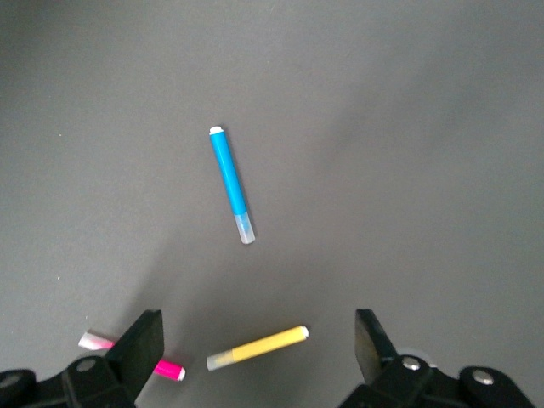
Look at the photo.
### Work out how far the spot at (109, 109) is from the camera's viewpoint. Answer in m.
0.346 m.

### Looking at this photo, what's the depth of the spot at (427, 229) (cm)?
39.5 cm.

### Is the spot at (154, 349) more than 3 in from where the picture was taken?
Yes.

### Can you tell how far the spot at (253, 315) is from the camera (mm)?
410 mm.

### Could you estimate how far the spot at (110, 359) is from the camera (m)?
0.114 m.

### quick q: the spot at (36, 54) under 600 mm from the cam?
Yes.

